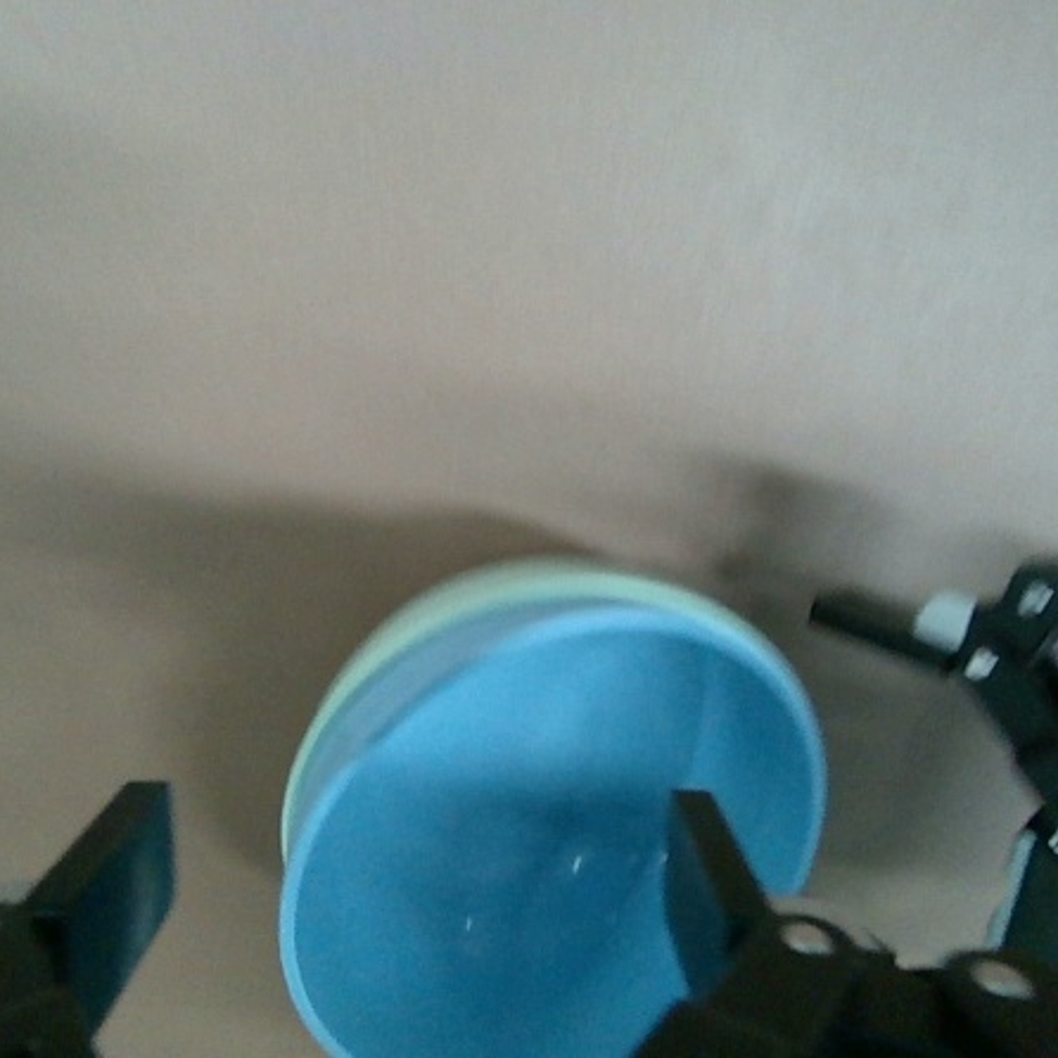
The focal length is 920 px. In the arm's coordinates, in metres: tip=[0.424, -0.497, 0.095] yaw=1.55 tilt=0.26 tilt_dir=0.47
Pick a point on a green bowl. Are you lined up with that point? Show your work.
Green bowl: pixel (485, 591)
Where the gripper would land: (394, 605)
Offset right in the image: about 0.019 m
Offset up in the image: about 0.024 m
Image right, in the arm's axes = (cos(yaw), sin(yaw)) = (cos(1.55), sin(1.55)) = (0.021, 1.000)
Image up, in the arm's axes = (-sin(yaw), cos(yaw)) = (-1.000, 0.021)
Move = offset right * image right + offset up * image up = 0.019 * (0.021, 1.000) + 0.024 * (-1.000, 0.021) = (-0.024, 0.020) m
New position = tip + move = (0.424, -0.497) + (-0.024, 0.020) = (0.400, -0.477) m
Length of the move = sqrt((-0.024)^2 + 0.020^2) = 0.031 m
Lined up (within 0.02 m)? 0.031 >= 0.02, so no
